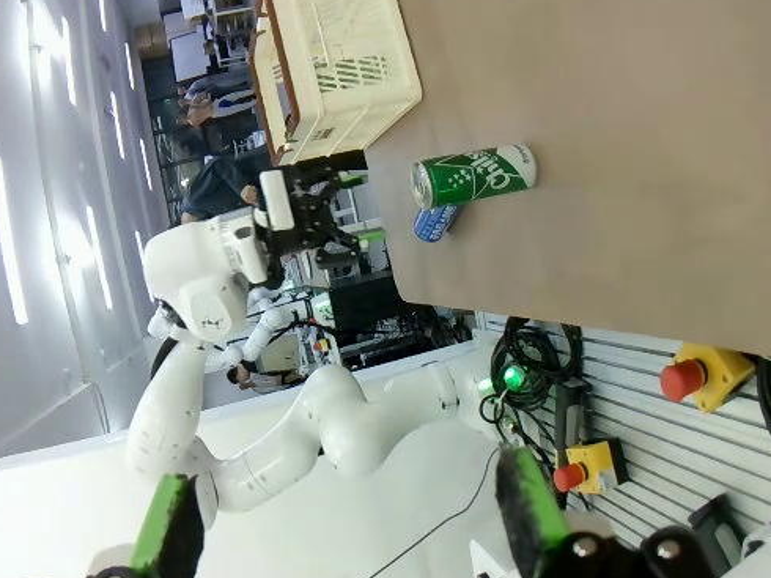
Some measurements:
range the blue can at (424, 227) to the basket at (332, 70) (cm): 27.9
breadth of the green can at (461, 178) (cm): 5.2
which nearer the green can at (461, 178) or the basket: green can
